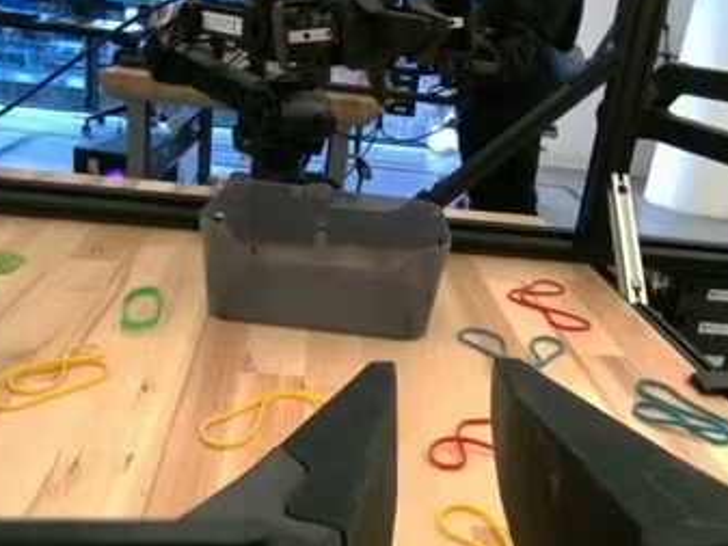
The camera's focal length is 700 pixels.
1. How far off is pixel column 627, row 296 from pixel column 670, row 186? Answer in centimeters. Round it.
approx. 290 centimetres
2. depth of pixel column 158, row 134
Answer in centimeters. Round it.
approx. 215 centimetres
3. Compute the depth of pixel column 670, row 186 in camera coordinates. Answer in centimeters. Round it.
approx. 331 centimetres
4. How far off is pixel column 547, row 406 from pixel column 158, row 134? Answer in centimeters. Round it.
approx. 221 centimetres
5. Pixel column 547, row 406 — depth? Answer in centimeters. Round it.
approx. 9 centimetres
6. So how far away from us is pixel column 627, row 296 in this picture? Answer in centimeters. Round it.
approx. 71 centimetres
